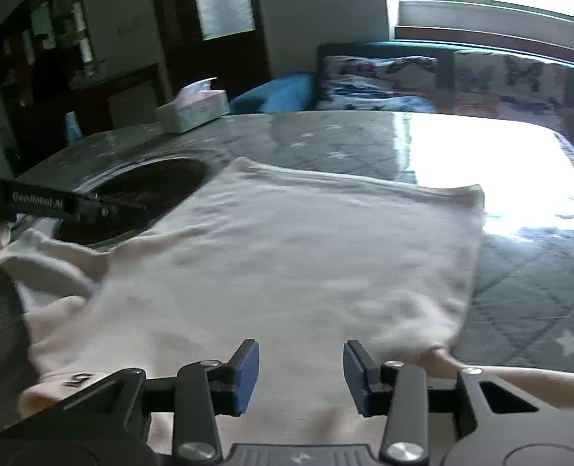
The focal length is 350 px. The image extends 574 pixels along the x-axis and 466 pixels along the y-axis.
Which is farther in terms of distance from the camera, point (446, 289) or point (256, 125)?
point (256, 125)

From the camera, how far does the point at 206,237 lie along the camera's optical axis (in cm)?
30.6

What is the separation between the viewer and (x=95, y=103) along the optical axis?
274.1 centimetres

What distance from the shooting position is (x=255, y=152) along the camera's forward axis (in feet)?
1.616

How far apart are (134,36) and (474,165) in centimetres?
284.3

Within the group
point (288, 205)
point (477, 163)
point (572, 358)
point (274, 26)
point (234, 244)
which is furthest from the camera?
point (274, 26)

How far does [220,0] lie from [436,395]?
302.1 centimetres

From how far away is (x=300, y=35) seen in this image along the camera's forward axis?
1.935 metres

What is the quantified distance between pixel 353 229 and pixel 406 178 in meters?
0.121

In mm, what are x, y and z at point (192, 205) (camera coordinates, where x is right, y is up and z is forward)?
(-98, 29, 360)

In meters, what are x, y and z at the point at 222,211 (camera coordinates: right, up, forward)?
(-0.063, 0.021, 0.342)

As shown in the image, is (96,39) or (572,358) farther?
(96,39)

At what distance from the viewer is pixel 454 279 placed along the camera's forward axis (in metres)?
0.218

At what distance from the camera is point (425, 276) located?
0.735 ft

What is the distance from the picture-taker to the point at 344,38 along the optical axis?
1857mm

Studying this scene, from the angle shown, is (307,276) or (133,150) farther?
(133,150)

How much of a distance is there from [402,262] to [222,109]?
22.98 inches

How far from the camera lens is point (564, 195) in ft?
0.972

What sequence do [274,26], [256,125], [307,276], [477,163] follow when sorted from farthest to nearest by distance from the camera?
1. [274,26]
2. [256,125]
3. [477,163]
4. [307,276]

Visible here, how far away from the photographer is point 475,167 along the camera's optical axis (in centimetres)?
36.8

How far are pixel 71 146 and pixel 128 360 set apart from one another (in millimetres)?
893

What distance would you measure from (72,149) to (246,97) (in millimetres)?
856

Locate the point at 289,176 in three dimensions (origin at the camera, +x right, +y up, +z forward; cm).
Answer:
(0.3, 6.3, 38.8)
